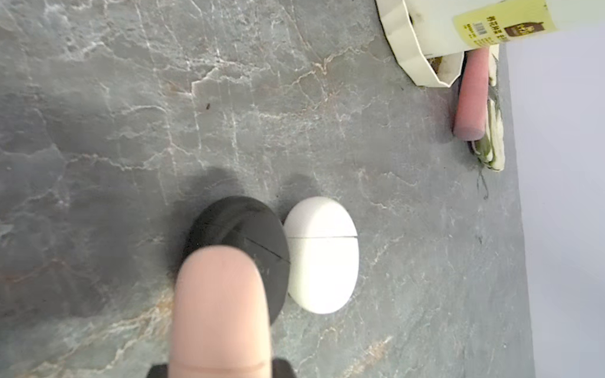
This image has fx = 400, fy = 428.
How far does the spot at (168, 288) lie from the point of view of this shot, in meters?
0.135 m, roughly.
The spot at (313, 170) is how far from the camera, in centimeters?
Somewhere near 21.9 cm.
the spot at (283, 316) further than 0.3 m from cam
No
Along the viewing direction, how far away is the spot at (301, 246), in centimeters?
17.8 cm or so.
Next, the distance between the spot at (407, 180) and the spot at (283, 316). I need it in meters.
Close to 0.172 m.
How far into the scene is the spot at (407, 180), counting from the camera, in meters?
About 0.327 m from the camera.
